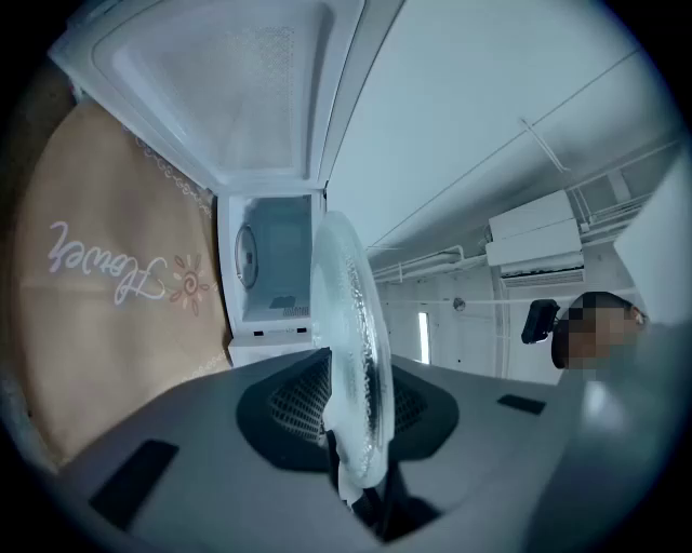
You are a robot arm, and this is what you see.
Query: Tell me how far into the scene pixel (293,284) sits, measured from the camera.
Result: 59.0cm.
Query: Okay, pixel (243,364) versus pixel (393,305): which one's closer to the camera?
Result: Pixel (243,364).
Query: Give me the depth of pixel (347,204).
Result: 139.8cm.
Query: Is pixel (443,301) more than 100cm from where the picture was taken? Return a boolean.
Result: True
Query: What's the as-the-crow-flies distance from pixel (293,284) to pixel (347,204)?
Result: 106.4cm.
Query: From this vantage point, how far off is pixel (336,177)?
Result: 101.9cm.
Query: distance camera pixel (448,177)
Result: 103.3cm.
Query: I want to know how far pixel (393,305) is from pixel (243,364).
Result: 432.9cm.
